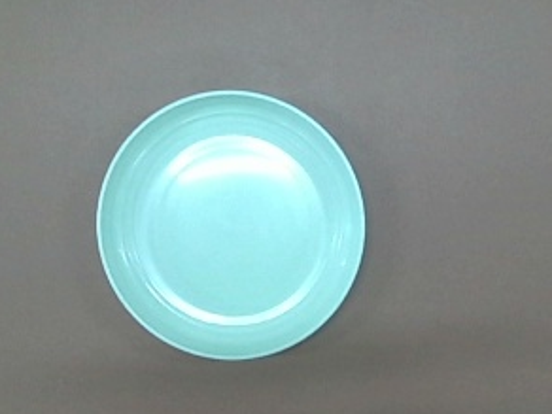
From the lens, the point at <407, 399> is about 56.4 centimetres away.
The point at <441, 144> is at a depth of 56.2 centimetres.
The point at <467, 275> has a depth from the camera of 56.3 centimetres.
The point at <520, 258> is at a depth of 56.2 centimetres.
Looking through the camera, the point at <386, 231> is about 56.4 centimetres away.
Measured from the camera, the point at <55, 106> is 56.7 centimetres away.
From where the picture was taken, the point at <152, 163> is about 55.4 centimetres away.
